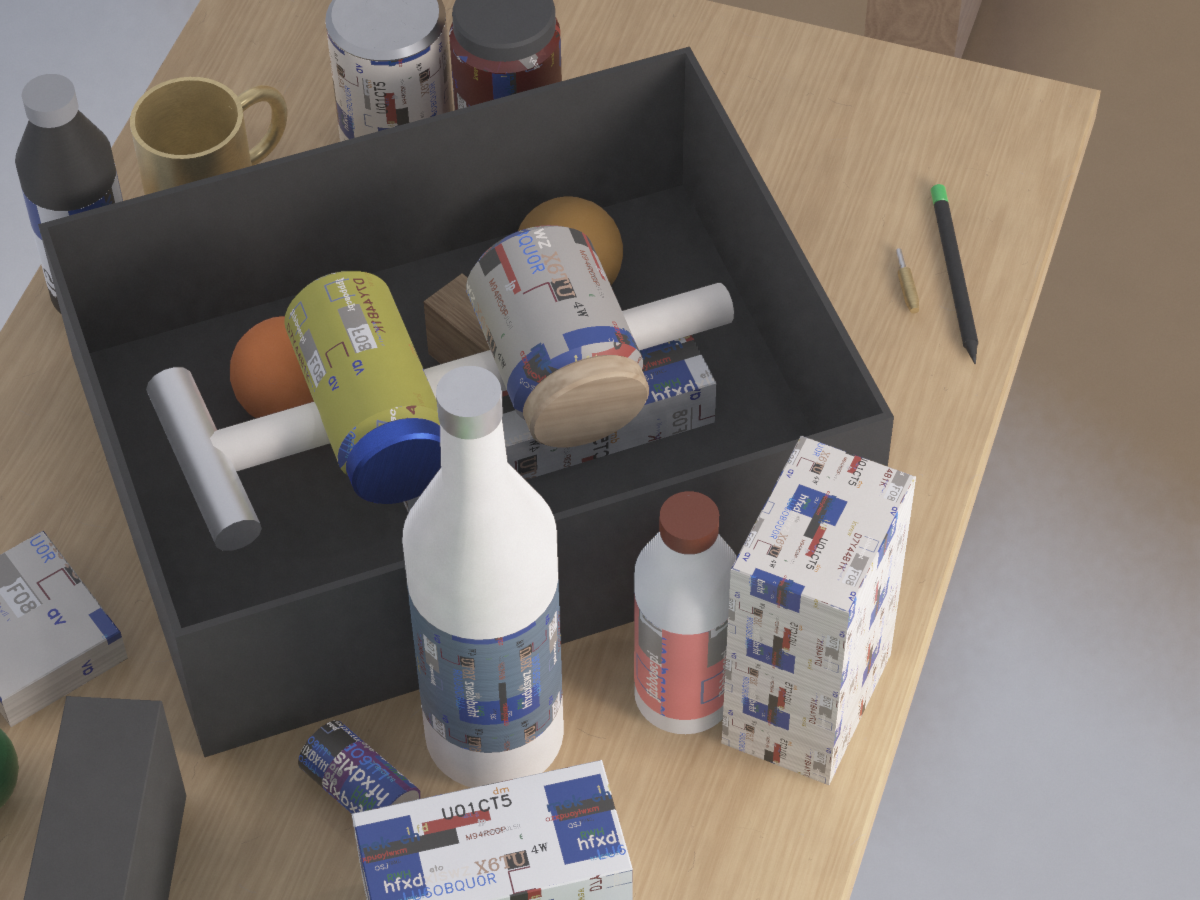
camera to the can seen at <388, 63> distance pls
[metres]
About 1.66 metres

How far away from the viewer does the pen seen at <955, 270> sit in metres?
About 1.68 metres

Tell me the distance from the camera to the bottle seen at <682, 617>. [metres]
About 1.40 metres

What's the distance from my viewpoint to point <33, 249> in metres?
About 2.94 metres

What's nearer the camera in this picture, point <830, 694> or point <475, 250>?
Point <830, 694>

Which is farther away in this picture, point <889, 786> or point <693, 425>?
Point <889, 786>

